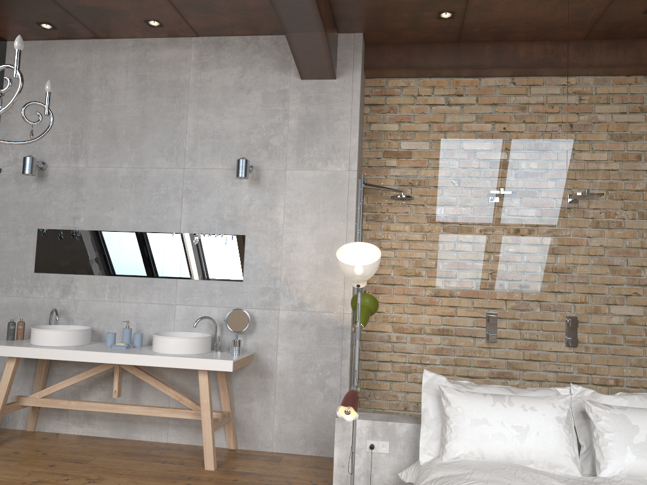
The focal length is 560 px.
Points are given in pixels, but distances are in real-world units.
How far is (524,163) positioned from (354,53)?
53.8 inches

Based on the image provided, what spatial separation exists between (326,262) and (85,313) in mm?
2080

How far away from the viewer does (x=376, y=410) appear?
144 inches

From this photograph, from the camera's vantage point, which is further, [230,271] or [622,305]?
[230,271]

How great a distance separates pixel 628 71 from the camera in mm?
3608

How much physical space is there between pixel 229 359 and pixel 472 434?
5.74ft

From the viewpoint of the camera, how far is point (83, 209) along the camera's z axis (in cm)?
476

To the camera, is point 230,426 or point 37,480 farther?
point 230,426

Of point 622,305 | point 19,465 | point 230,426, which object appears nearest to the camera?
point 622,305

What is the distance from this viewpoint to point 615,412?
2996mm

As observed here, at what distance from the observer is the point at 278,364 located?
14.5 feet

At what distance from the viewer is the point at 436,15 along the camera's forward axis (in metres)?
3.82

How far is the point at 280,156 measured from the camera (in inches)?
179

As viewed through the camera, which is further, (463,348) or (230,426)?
(230,426)

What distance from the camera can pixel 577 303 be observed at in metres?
3.54

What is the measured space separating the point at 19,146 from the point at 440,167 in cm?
365

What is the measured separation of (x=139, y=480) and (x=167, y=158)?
8.14ft

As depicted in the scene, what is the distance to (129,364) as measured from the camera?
3998 mm

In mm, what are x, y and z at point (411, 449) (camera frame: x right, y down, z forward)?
(537, 1265, 3414)

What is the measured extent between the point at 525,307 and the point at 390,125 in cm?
149

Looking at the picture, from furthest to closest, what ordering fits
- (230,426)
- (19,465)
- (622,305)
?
(230,426) → (19,465) → (622,305)

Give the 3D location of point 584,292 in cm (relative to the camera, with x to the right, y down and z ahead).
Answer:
(165, 32, 354)

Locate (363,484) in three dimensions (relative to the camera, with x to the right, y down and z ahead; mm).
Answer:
(246, 1487, 3438)
